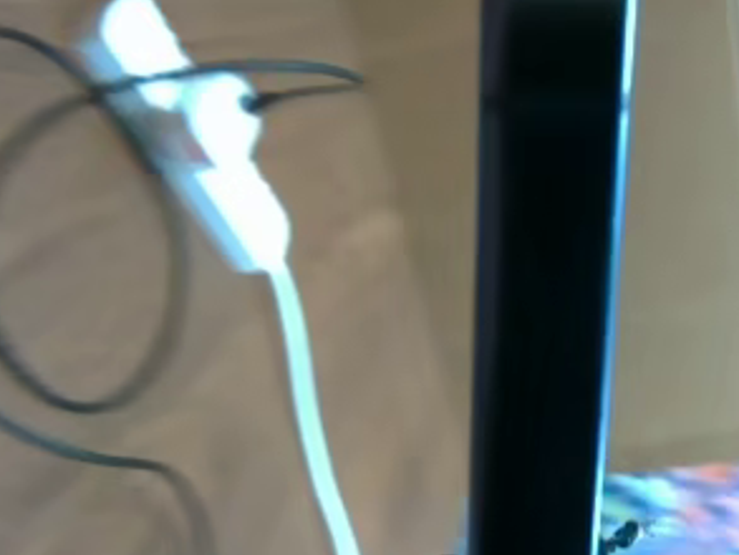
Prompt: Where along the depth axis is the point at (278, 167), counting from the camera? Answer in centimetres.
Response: 72.6

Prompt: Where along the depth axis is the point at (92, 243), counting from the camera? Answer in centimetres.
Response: 48.2

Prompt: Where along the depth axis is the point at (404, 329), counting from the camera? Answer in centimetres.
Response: 96.3

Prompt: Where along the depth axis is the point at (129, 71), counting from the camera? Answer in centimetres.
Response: 49.8

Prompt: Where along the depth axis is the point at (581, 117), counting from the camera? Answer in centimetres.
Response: 5.2

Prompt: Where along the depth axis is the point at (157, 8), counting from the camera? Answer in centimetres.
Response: 59.2

